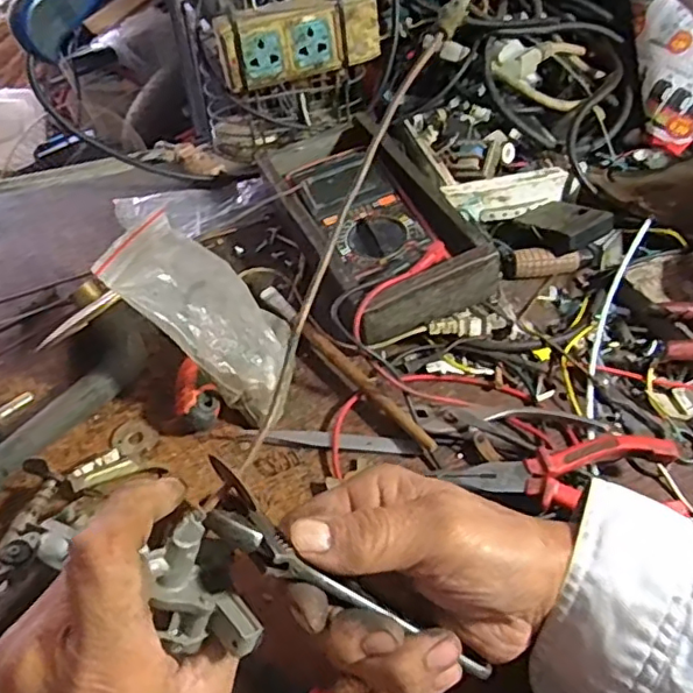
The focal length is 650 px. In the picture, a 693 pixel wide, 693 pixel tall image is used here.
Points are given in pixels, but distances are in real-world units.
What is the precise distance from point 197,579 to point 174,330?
164 mm

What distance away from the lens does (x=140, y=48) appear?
1.78m

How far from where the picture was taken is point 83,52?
181.4 cm

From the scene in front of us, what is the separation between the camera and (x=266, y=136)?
630 millimetres

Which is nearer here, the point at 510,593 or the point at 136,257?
the point at 510,593

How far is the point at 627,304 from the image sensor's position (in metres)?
0.49

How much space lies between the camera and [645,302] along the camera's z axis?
0.48 m

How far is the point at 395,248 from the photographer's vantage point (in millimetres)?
477

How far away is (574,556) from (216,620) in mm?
152

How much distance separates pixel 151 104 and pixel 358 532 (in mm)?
1630

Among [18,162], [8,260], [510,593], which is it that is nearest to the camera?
[510,593]

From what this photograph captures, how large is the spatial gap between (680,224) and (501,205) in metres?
0.14

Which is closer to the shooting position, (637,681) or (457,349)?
(637,681)

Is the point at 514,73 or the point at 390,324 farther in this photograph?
the point at 514,73

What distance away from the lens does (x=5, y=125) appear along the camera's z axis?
69.73 inches

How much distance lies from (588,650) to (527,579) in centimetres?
4.6

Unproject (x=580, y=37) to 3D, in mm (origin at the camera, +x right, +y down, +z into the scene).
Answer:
(229, -302, 636)

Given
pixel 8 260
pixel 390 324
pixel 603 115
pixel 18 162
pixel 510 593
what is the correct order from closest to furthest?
pixel 510 593 < pixel 390 324 < pixel 8 260 < pixel 603 115 < pixel 18 162

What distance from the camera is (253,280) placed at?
498 mm

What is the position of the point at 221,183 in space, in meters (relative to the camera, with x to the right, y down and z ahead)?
(-0.114, -0.150, 0.600)

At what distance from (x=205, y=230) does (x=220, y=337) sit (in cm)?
18.2

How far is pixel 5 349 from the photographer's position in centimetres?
46.1

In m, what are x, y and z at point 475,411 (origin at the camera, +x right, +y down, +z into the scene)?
(0.085, 0.043, 0.427)
